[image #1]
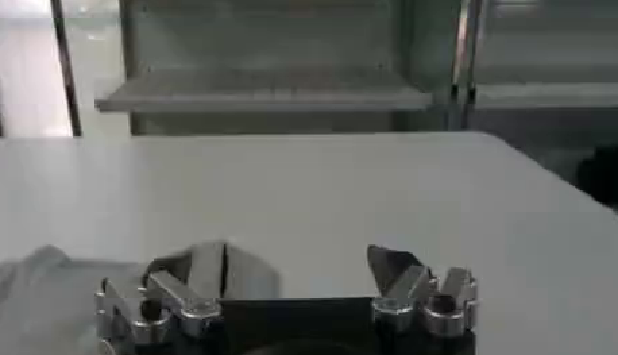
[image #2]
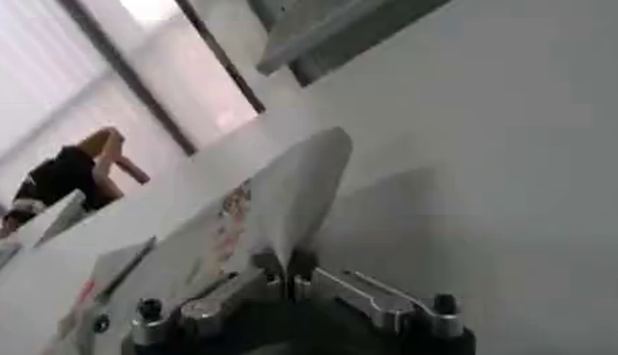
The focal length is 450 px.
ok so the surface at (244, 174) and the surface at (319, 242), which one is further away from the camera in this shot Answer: surface at (244, 174)
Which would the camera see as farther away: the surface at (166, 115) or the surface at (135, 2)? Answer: surface at (166, 115)
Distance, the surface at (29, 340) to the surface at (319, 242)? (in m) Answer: 0.37
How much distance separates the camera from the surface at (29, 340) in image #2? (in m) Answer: 0.46
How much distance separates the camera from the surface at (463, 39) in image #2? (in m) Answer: 0.41
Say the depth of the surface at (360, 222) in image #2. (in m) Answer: 0.29
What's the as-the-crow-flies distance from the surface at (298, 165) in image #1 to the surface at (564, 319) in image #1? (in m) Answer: 0.33
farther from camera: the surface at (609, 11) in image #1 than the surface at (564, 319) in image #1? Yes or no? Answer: yes
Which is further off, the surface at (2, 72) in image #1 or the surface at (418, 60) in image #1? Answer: surface at (2, 72) in image #1
